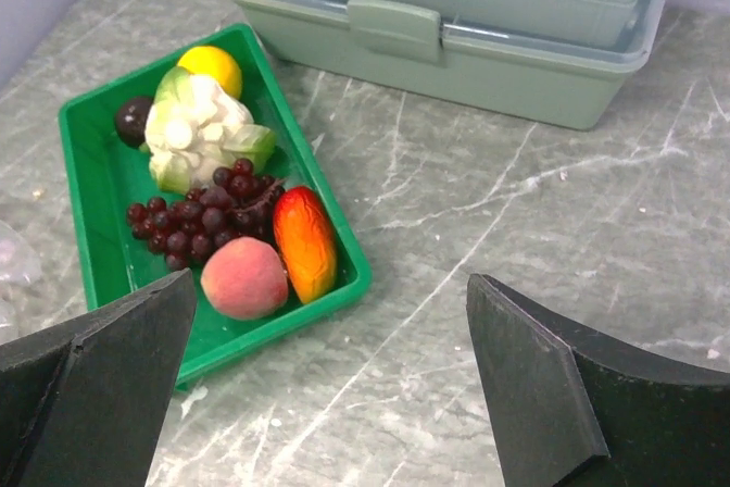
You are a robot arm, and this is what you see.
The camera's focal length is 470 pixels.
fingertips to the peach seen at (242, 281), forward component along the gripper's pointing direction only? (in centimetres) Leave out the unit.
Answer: 14.0
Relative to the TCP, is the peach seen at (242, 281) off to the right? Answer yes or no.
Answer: No.
